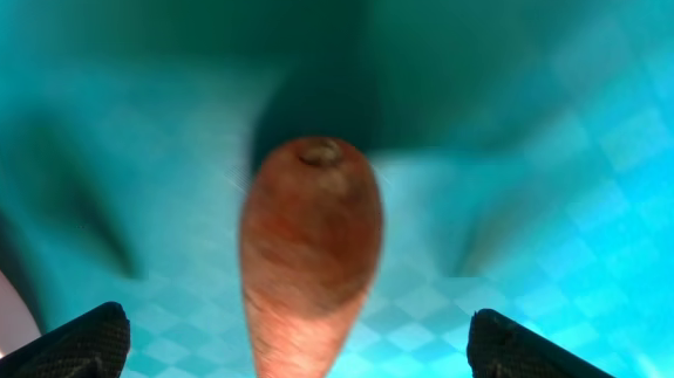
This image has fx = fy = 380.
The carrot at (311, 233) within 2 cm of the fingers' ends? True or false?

False

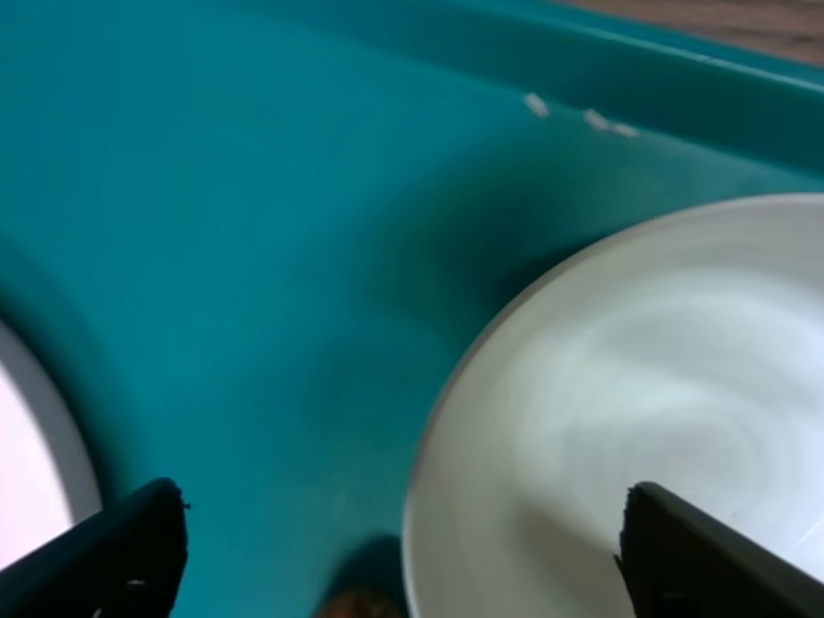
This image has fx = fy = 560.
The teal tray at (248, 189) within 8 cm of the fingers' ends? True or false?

False

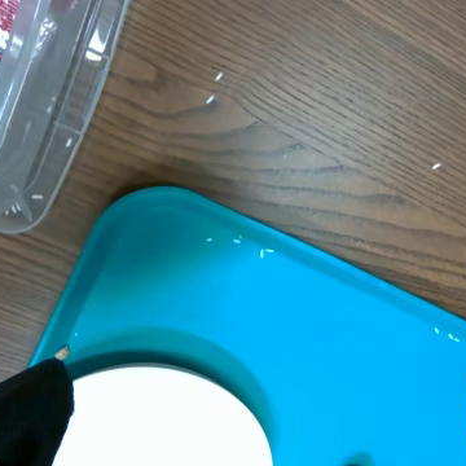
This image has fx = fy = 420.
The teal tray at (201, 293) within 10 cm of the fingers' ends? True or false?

False

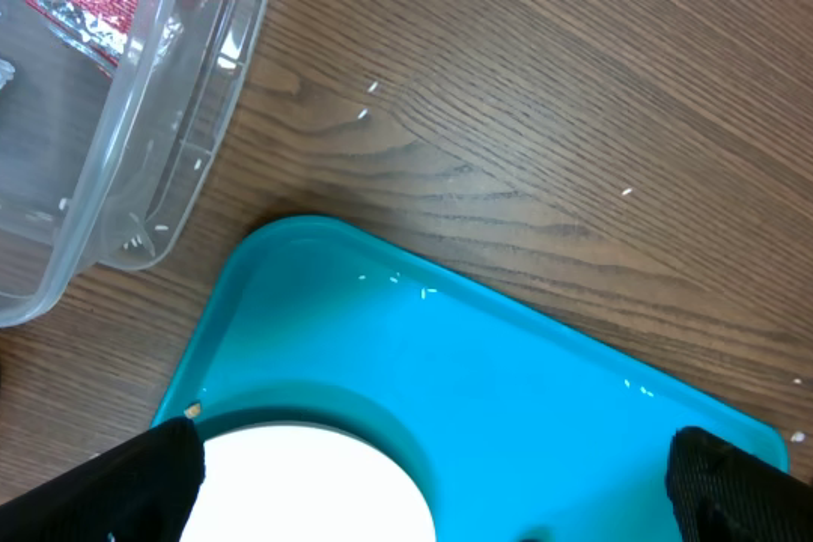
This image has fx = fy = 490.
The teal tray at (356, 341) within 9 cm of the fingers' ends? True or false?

False

